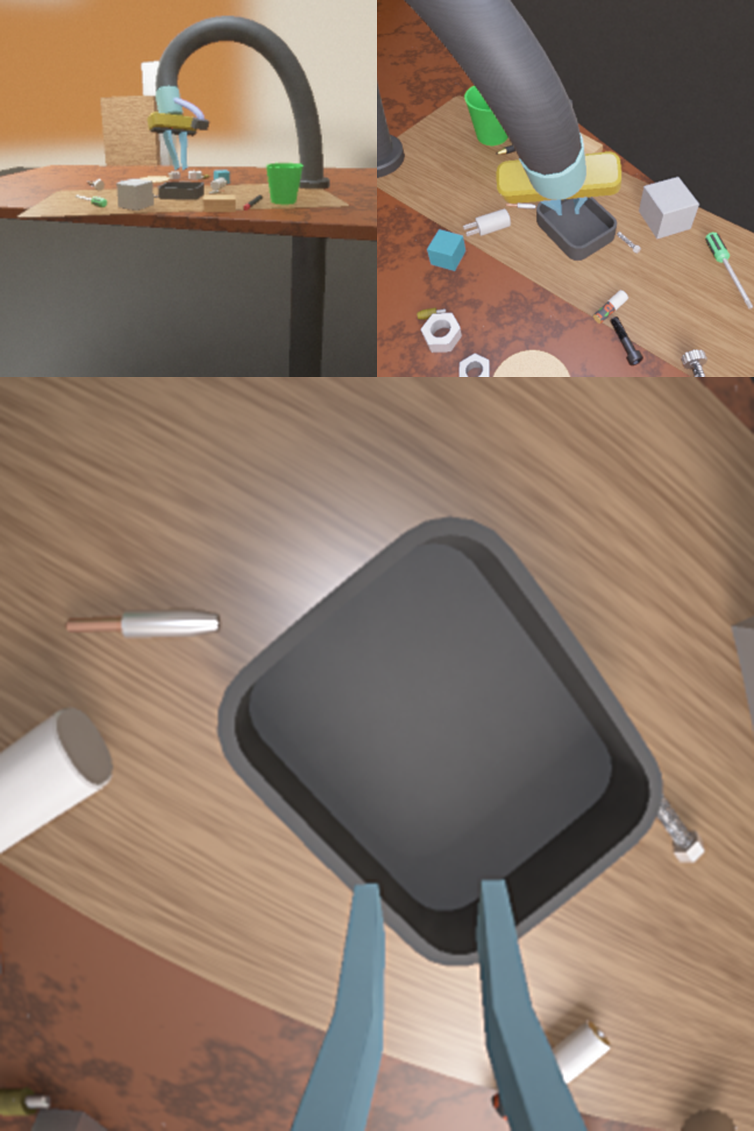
I want to know how far the battery at (572, 1054) is from the camera. (in centimeters) Just the number. 18.9
Can you tell how far the spot at pixel (235, 935) is from the camera? (in centimeters) Just the number. 17.8
Estimate the camera's range to the bolt at (681, 841). (in centimeters) Just the number. 17.4
I'm checking: the plug at (151, 622) further than 28 cm from the camera? no
